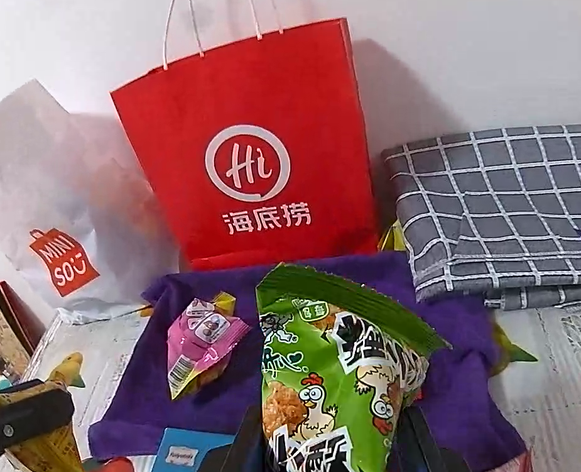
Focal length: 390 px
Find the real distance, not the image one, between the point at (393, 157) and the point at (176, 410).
37.1 cm.

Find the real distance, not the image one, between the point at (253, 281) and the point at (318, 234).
9.1 cm.

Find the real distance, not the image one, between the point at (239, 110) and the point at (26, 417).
29.2 cm.

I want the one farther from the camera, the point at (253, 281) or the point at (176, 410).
The point at (253, 281).

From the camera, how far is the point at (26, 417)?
12.7 cm.

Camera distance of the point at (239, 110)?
34.0 cm.

